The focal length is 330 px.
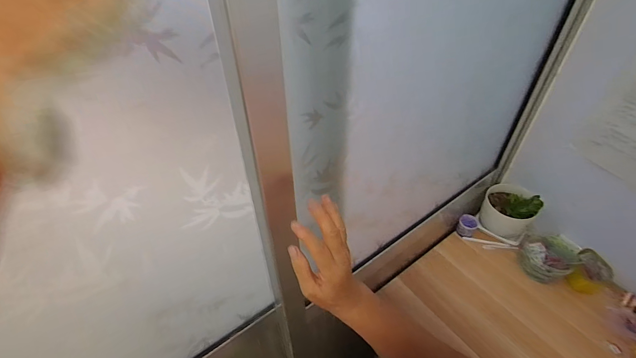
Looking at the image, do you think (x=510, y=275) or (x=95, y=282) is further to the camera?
(x=510, y=275)

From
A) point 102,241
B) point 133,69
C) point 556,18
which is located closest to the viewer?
point 133,69

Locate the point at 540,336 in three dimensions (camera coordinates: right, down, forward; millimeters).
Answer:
(530, 375, 797)

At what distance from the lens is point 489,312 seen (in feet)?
2.764

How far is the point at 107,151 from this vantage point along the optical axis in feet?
1.005

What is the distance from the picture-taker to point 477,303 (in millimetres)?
858

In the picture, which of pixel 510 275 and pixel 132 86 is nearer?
pixel 132 86

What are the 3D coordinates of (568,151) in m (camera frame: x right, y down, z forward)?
(0.651, -0.072, 0.867)

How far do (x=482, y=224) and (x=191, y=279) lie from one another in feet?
2.773

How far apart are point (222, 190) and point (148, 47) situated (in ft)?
0.614

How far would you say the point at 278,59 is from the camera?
0.308 m

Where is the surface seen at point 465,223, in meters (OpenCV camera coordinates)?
(0.443, 0.133, 1.003)

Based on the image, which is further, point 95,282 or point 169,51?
point 95,282

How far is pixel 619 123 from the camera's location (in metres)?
0.699

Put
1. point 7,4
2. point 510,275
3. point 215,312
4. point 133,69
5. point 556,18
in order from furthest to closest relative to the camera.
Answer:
point 510,275
point 556,18
point 215,312
point 133,69
point 7,4

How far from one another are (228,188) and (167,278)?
14.7 cm

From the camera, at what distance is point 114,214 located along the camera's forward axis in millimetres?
345

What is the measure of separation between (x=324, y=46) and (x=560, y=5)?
2.042 feet

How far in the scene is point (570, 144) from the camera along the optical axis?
2.804 ft

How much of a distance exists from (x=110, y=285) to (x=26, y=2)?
1.021ft

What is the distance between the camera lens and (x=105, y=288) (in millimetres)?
389

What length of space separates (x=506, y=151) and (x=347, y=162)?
0.661m

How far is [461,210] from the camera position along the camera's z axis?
1.014 metres
